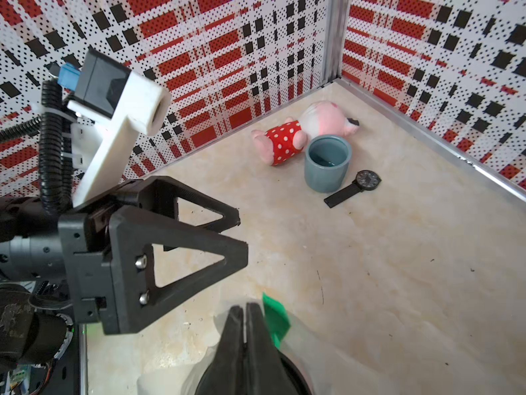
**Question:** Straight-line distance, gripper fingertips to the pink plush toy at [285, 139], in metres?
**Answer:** 0.385 metres

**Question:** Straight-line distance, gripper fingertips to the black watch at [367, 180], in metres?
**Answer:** 0.411 metres

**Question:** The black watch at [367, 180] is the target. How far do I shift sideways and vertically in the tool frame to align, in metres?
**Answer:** right by 0.233 metres / down by 0.074 metres

